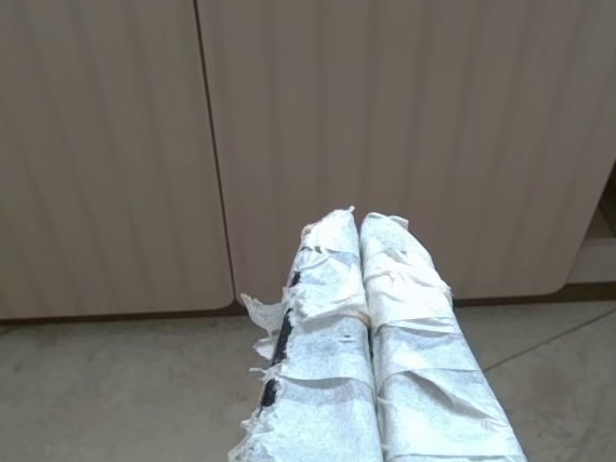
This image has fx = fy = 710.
Input: Please tell me the depth of the spot at pixel (256, 53) as seen from the camera.
Output: 64.6 centimeters
Input: How far away from the viewer does the spot at pixel (122, 25) sit?
Output: 62.1 centimeters
Input: Find the distance between the spot at pixel (114, 181) and the camera.
Output: 74.7 centimeters
